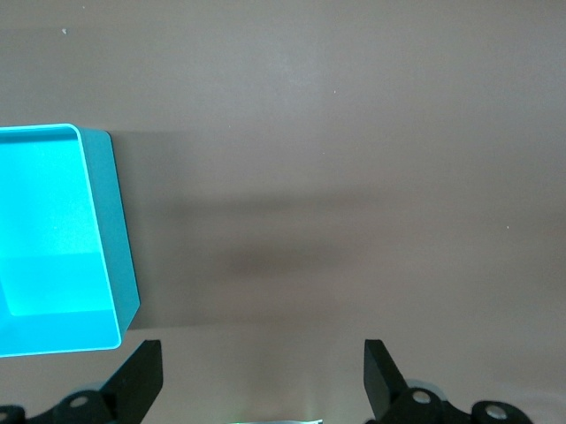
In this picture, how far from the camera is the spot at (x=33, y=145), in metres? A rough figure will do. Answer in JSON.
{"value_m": 0.52}
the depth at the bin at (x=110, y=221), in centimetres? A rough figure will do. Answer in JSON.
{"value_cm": 50}
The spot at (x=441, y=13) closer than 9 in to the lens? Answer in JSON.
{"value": false}
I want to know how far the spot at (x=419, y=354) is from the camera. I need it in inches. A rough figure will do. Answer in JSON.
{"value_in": 25}
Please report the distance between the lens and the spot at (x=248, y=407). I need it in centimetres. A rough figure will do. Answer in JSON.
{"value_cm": 66}
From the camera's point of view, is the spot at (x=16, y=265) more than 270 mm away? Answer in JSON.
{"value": true}
